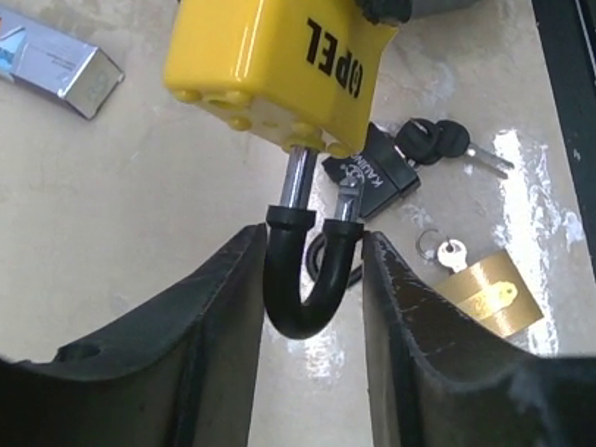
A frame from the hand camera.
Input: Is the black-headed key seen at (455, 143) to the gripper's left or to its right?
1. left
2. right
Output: 2. right
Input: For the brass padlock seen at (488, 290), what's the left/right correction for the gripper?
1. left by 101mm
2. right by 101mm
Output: 2. right by 101mm
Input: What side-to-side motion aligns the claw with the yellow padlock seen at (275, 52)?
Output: left by 4mm
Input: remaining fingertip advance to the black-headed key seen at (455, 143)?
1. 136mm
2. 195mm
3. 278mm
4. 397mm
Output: 2. 195mm
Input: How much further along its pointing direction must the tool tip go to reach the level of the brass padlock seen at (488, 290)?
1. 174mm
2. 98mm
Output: 2. 98mm
